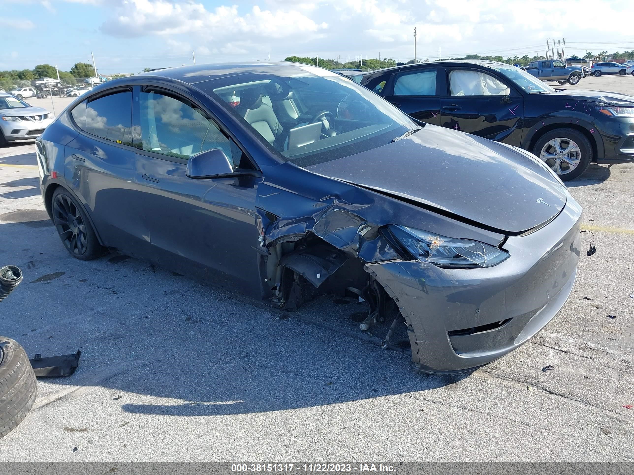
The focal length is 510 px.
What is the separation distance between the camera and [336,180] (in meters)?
2.90

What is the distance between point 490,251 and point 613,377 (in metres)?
1.02

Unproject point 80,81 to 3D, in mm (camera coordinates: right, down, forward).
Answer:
(-21501, -14218, 46000)

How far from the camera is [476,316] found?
2492 millimetres

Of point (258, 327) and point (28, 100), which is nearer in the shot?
point (258, 327)

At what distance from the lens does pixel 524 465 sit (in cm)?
221

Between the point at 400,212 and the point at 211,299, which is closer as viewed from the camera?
the point at 400,212

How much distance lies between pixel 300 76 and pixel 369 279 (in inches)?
76.9

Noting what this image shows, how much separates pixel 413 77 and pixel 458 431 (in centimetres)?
647

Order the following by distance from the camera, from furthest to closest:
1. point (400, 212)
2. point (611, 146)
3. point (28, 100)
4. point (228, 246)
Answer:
point (28, 100), point (611, 146), point (228, 246), point (400, 212)

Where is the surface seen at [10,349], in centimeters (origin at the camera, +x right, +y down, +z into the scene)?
(-165, 61, 273)

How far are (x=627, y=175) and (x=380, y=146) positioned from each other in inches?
217

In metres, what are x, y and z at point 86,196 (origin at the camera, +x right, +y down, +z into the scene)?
(-2.02, -0.36, 4.42)

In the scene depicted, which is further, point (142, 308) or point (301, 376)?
point (142, 308)

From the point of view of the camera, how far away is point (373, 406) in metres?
2.64

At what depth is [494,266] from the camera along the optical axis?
247 cm

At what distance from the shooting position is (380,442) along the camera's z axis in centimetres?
239

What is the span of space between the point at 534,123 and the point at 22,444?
267 inches

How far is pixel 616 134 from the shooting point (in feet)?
21.5

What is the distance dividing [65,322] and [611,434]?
11.6ft

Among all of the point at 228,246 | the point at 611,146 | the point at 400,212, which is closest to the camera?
the point at 400,212

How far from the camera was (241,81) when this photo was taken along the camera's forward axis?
374 centimetres

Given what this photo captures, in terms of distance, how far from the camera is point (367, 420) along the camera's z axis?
2539 mm
